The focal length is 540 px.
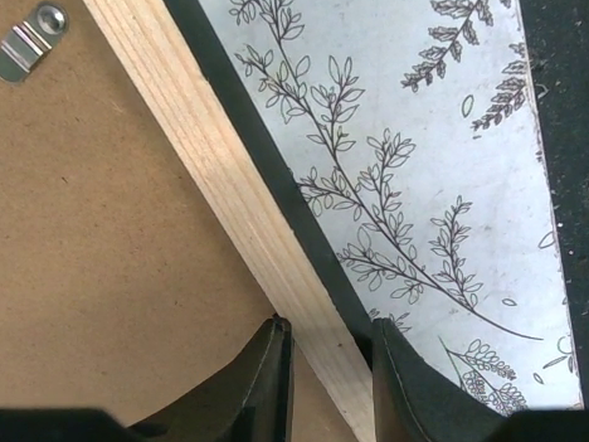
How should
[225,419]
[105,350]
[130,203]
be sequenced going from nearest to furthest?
[225,419], [130,203], [105,350]

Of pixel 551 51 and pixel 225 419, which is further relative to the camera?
pixel 551 51

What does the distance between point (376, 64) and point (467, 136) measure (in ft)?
0.09

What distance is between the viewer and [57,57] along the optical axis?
0.13 metres

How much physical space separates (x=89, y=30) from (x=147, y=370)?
9.8 cm

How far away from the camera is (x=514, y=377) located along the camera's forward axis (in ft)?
0.52

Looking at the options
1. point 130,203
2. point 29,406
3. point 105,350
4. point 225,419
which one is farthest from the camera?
point 29,406

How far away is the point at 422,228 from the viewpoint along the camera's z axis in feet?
0.47

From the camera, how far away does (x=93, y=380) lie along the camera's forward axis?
175 millimetres

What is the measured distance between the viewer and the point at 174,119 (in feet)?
0.42

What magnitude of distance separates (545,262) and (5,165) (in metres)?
0.14

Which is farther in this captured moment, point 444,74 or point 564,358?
point 564,358

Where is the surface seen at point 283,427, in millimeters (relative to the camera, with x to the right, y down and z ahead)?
(-2, 44, 113)

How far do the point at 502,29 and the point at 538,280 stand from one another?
0.07m

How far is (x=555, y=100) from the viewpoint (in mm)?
132

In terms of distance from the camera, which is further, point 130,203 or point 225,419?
point 130,203

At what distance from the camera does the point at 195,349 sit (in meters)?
0.17

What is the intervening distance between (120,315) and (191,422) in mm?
96

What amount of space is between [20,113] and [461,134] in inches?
4.27

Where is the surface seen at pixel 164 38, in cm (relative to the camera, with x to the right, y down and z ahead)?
(-2.8, -3.9, 12.2)

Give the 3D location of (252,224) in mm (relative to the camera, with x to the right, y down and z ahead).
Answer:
(-10, 1, 137)

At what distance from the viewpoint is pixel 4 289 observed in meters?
0.16

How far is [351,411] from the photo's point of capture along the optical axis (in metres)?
0.15
